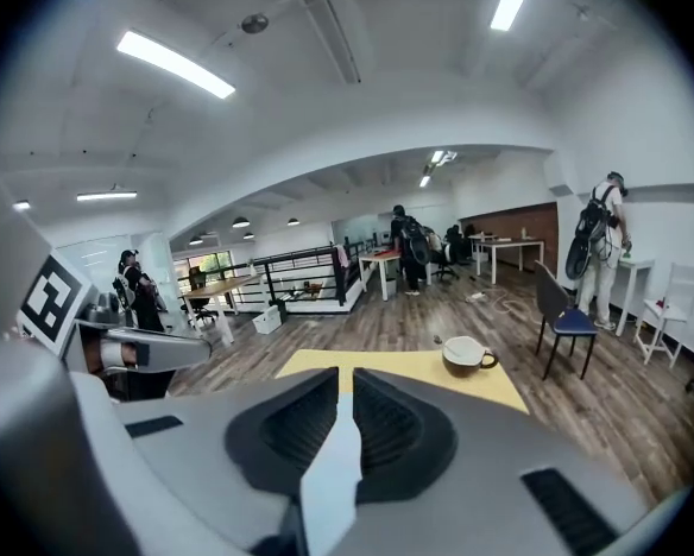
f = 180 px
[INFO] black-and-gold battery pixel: No black-and-gold battery in this image
